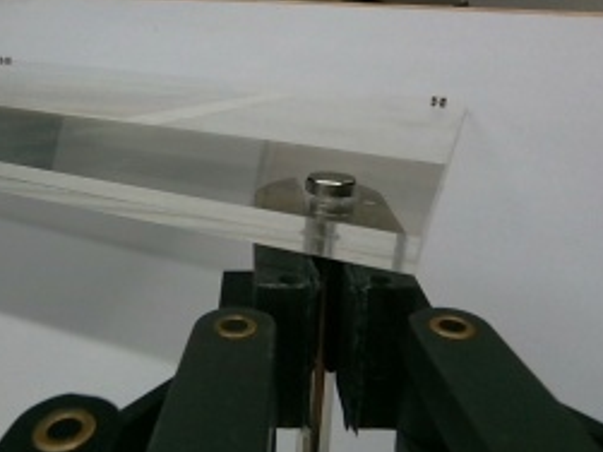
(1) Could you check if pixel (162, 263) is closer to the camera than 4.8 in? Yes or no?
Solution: No.
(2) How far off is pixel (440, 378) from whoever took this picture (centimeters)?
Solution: 6.2
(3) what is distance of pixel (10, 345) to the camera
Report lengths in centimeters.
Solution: 19.2
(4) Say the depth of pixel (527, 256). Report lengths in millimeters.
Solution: 210
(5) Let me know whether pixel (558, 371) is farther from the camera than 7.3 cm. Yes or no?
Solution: Yes.
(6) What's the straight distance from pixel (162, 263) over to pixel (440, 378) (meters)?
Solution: 0.173
